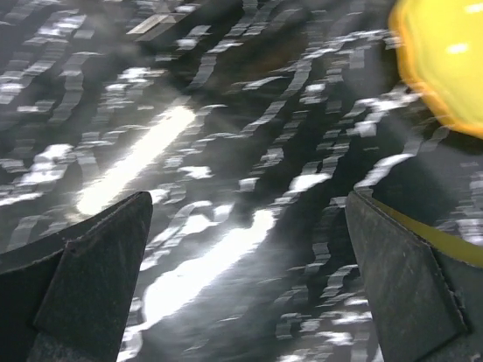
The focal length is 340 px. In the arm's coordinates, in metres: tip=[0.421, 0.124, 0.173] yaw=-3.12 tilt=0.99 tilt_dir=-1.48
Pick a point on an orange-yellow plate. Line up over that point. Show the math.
Orange-yellow plate: at (459, 17)
Going straight down, the gripper lands at: (270, 197)
Offset right in the image: about 0.156 m
Offset up in the image: about 0.143 m
Image right, in the arm's axes = (cos(yaw), sin(yaw)) = (cos(-3.12), sin(-3.12)) = (-1.000, -0.022)
Image up, in the arm's axes = (-sin(yaw), cos(yaw)) = (0.022, -1.000)
Move = offset right * image right + offset up * image up = 0.156 * (-1.000, -0.022) + 0.143 * (0.022, -1.000) = (-0.153, -0.146) m
Target = tip + move = (0.421, 0.124) + (-0.153, -0.146) = (0.268, -0.022) m
Distance to move = sqrt((-0.153)^2 + (-0.146)^2) = 0.211 m
Already lined up (within 0.02 m)? 0.211 >= 0.02, so no
